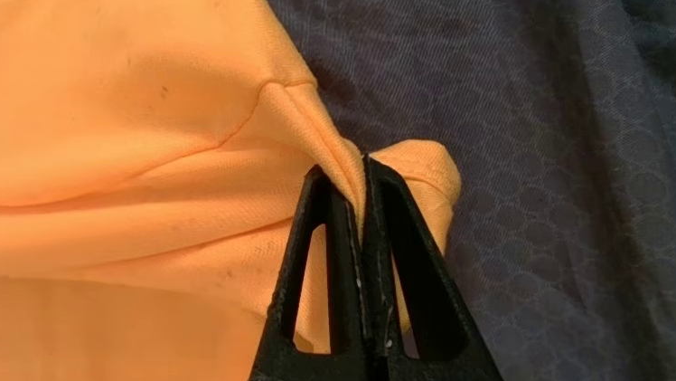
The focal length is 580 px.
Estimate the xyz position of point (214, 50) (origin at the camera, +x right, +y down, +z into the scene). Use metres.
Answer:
(-0.029, -0.032, 0.133)

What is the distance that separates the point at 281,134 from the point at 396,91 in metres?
0.044

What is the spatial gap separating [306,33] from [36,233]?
3.72 inches

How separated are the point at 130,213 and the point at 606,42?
0.123 meters

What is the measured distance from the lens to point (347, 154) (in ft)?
0.398

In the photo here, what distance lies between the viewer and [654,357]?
144 mm

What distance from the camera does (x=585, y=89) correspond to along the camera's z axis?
0.476ft

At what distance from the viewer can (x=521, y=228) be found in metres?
0.153

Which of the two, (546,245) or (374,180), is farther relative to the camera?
(546,245)

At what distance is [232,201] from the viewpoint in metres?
0.144

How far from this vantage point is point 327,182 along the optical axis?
12.0 cm

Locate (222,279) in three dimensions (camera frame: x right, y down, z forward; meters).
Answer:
(-0.030, 0.023, 0.150)

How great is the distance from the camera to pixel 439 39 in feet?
0.516

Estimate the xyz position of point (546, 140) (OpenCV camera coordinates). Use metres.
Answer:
(0.052, -0.012, 0.150)

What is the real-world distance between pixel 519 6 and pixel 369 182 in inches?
2.68

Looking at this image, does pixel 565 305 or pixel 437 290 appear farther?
pixel 565 305

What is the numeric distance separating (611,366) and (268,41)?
0.375 feet

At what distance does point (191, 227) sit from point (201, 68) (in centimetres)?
4.0

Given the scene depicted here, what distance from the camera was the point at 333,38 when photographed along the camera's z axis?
165 mm

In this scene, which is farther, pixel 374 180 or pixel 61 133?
pixel 61 133

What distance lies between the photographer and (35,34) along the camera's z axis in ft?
0.554
